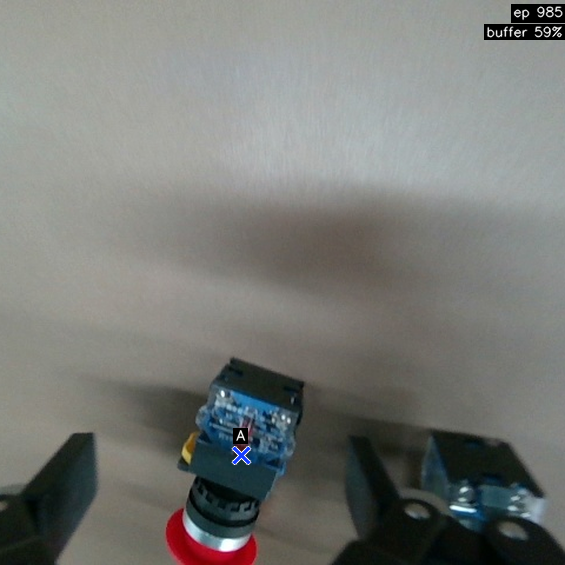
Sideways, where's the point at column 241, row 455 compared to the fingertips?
Right by 0.6cm.

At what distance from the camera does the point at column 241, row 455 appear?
16.6cm.

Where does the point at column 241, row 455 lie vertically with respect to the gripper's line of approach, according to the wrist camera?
Down by 0.3cm.

